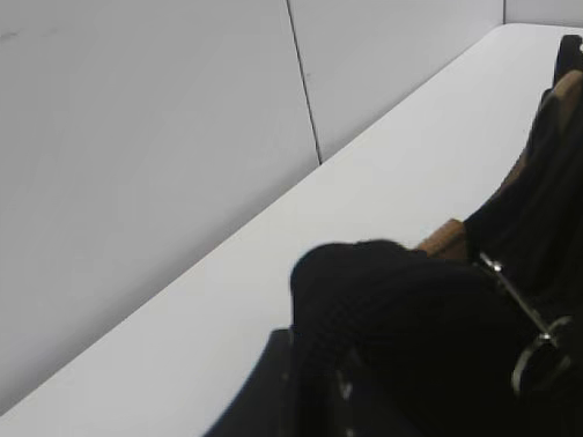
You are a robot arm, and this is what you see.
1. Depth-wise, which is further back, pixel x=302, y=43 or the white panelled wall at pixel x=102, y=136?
Pixel x=302, y=43.
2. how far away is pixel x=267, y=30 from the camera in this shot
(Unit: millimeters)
Its depth is about 498 millimetres.
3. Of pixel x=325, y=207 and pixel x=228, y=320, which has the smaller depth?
Pixel x=228, y=320.
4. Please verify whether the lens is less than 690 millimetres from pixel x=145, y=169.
Yep
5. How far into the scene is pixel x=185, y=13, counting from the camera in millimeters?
Close to 438 millimetres.
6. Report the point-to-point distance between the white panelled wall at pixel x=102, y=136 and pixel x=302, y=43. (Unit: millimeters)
Somewhere around 213 millimetres.
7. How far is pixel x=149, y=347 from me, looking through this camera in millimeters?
It's about 411 millimetres away.
